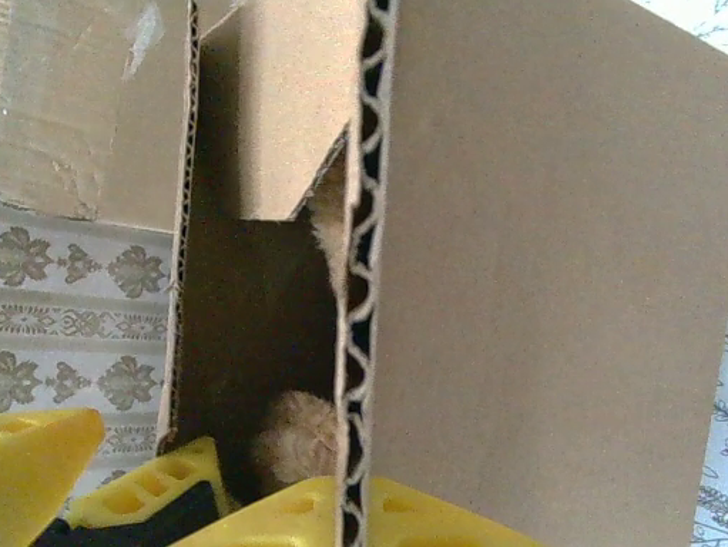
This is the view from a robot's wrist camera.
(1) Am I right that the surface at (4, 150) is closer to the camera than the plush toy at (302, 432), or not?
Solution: no
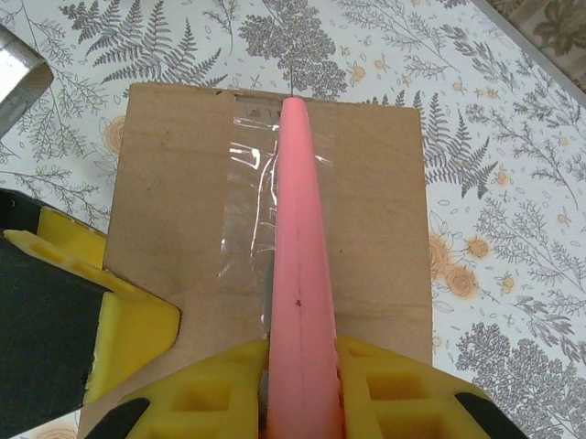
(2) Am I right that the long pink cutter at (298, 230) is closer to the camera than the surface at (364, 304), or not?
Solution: yes
